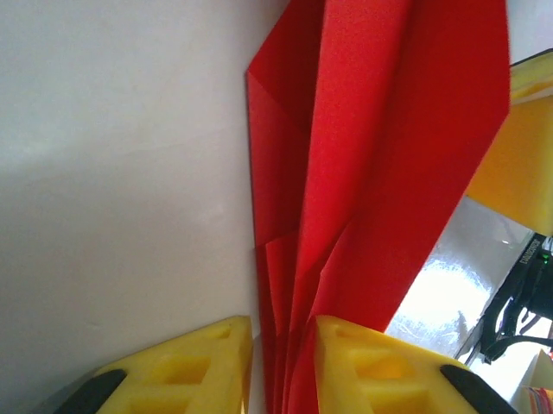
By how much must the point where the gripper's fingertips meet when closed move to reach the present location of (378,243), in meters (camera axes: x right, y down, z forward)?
(0.027, -0.024, 0.003)

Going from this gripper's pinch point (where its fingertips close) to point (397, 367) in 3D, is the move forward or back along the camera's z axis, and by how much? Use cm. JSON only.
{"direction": "back", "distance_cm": 2.3}

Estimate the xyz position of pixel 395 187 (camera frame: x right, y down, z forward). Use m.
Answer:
(0.032, -0.005, 0.093)

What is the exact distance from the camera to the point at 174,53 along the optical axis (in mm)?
64

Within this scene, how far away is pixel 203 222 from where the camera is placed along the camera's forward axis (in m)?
0.077

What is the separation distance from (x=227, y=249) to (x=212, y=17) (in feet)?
0.168

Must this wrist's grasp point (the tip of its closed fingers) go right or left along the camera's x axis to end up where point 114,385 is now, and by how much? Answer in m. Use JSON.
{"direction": "left", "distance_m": 0.031}

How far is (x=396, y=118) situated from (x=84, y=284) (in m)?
0.082

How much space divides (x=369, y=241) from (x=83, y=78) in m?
0.079

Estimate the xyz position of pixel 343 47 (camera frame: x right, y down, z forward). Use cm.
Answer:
(1.5, -3.5, 7.5)

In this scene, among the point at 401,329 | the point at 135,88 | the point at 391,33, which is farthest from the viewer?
the point at 401,329

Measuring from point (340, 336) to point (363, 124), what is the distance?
52 mm

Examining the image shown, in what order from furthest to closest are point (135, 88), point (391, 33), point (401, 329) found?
point (401, 329), point (391, 33), point (135, 88)

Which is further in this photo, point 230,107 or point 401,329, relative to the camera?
point 401,329

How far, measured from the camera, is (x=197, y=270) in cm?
7.9

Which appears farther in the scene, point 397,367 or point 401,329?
point 401,329

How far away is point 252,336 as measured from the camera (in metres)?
0.097

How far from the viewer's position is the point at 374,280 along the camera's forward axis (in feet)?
0.323

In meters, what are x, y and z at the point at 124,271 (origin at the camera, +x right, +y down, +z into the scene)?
(-0.030, 0.013, 0.068)

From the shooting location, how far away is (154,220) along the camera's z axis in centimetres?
6.9

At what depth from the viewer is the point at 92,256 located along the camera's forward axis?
6.3cm

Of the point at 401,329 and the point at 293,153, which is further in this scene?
the point at 401,329

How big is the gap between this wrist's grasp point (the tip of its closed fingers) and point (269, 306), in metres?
0.008

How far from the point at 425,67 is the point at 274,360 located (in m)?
0.090

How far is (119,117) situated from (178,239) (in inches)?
1.09

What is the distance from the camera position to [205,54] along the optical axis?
2.68 inches

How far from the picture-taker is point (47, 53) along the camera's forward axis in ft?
0.169
